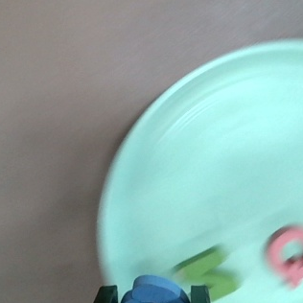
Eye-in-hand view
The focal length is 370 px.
<question>Depth reading at the spot at pixel (x=116, y=38)? (Unit: centimetres) No need to be exact.</question>
<answer>21</answer>
<question>camera to the spot at pixel (x=144, y=222) distance pls
(Unit: centimetres) No need to be exact.</question>
<answer>21</answer>
<question>Could you work out the distance between the spot at pixel (x=127, y=189) and the spot at pixel (x=179, y=69)? (Unit: centimetres) No need to be exact.</question>
<answer>7</answer>
<question>So is the spot at pixel (x=254, y=257) further from the camera than 40 cm, would you say?</question>
<answer>No.</answer>
<question>From the spot at pixel (x=116, y=38), how far is the spot at pixel (x=144, y=222)? (Unit: centimetres) No need to be exact.</question>
<answer>10</answer>
<question>Let me know the depth of the spot at pixel (x=299, y=233). (Unit: centimetres) No need to be exact.</question>
<answer>21</answer>
